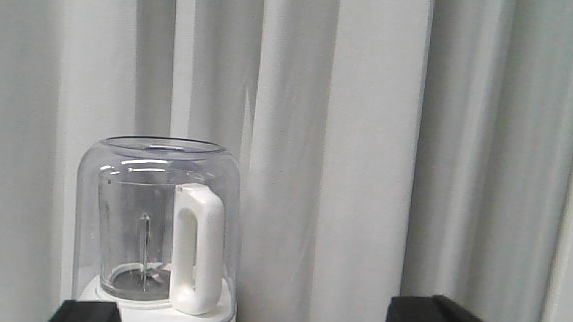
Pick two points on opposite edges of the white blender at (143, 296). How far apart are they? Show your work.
Actual span ≈ 20.0 cm
Opposite edges: (73, 294), (235, 300)
Span in the image = √((235 − 73)² + (300 − 294)²) = 162 px
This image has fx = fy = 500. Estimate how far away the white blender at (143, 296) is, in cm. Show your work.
Distance = focal length × actual span / span in the image = 500 × 20.0 / 162 = 61.7 cm
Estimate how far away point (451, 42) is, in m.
0.71
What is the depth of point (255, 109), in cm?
69.6
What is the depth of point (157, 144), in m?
0.63
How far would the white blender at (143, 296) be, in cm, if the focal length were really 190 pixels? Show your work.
Distance = focal length × actual span / span in the image = 190 × 20.0 / 162 = 23.5 cm
